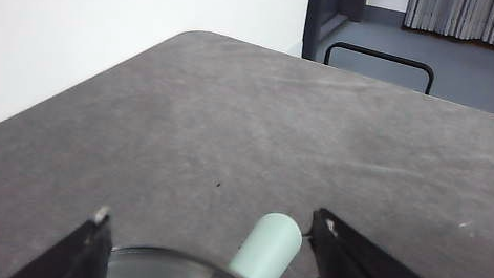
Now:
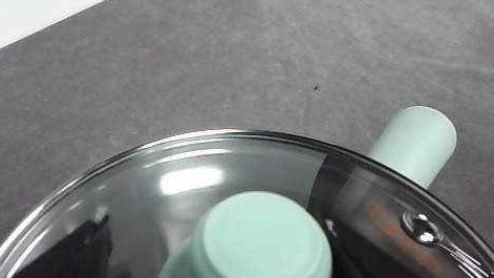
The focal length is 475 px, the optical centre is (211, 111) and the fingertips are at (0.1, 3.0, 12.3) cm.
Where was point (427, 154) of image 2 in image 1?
[277, 254]
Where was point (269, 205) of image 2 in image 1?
out of view
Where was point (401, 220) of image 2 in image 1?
out of view
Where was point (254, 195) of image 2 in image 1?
out of view
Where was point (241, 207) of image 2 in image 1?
out of view
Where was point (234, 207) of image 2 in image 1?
out of view
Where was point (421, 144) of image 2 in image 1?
[272, 246]
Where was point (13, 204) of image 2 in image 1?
out of view
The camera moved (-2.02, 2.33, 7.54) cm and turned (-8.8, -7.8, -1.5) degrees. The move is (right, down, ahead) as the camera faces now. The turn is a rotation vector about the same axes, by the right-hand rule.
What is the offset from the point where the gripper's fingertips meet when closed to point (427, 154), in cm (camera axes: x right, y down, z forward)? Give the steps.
Same point in image 1: (277, 254)
Lens distortion: small
Corrected for the turn = (277, 254) rotated by (8.8, 7.8, 1.5) degrees = (338, 183)
Disparity in x = 338 − 427 = -89 px
Pixels from centre = 338 − 211 = 127 px
Depth = (focal length × move right − pixels from centre × move ahead) ÷ disparity = (475 × (-2.02) − 127 × 7.54) ÷ (-89) = (-959.5 − 957.58) ÷ (-89) = -1917.08 ÷ (-89) = 21.5 cm
Right of the camera = (x − centre x) × depth ÷ focal length = (427 − 211) × 21.5 ÷ 475 = 9.8 cm
Down from the camera = (y − centre y) × depth ÷ focal length = (154 − 111) × 21.5 ÷ 475 = 1.9 cm
Offset = (right, down, depth) − fingertips = (9.8, 1.9, 21.5) − (0.1, 3.0, 12.3) = (9.7, -1.1, 9.2) cm
Between the fingers? no
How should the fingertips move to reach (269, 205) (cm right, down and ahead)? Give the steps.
Same point in image 1: out of view, so can't triangulate
Estimated depth ≈ 10.8 cm
Right of the camera = (x − centre x) × depth ÷ focal length = (269 − 211) × 10.8 ÷ 475 = 1.3 cm
Down from the camera = (y − centre y) × depth ÷ focal length = (205 − 111) × 10.8 ÷ 475 = 2.1 cm
Offset = (right, down, depth) − fingertips = (1.3, 2.1, 10.8) − (0.1, 3.0, 12.3) = (1.2, -0.9, -1.5) cm
Between the fingers? maybe
